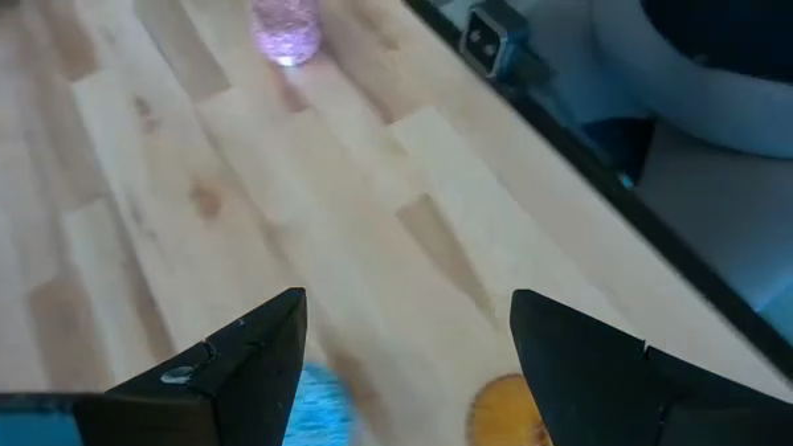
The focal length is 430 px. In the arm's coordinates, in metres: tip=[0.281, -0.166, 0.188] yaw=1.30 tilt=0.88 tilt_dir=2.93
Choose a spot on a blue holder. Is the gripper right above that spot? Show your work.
Blue holder: at (310, 417)
Spot straight below the gripper: (414, 427)
Offset right in the picture ≈ -0.061 m
Offset up in the picture ≈ 0.001 m
Picture right, in the arm's axes = (cos(yaw), sin(yaw)) = (cos(1.30), sin(1.30)) = (0.267, 0.964)
Picture up, in the arm's axes = (-sin(yaw), cos(yaw)) = (-0.964, 0.267)
Move = offset right * picture right + offset up * picture up = -0.061 * (0.267, 0.964) + 0.001 * (-0.964, 0.267) = (-0.017, -0.059) m
Target = tip + move = (0.281, -0.166) + (-0.017, -0.059) = (0.264, -0.225) m
Distance to move = sqrt((-0.017)^2 + (-0.059)^2) = 0.061 m
Lined up (within 0.02 m)? 0.061 >= 0.02, so no
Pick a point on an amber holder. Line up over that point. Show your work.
Amber holder: at (509, 424)
Spot straight below the gripper: (414, 427)
Offset right in the picture ≈ 0.063 m
Offset up in the picture ≈ 0.000 m
Picture right, in the arm's axes = (cos(yaw), sin(yaw)) = (cos(1.30), sin(1.30)) = (0.267, 0.964)
Picture up, in the arm's axes = (-sin(yaw), cos(yaw)) = (-0.964, 0.267)
Move = offset right * picture right + offset up * picture up = 0.063 * (0.267, 0.964) + 0.000 * (-0.964, 0.267) = (0.017, 0.061) m
Target = tip + move = (0.281, -0.166) + (0.017, 0.061) = (0.298, -0.105) m
Distance to move = sqrt(0.017^2 + 0.061^2) = 0.063 m
Already lined up (within 0.02 m)? 0.063 >= 0.02, so no
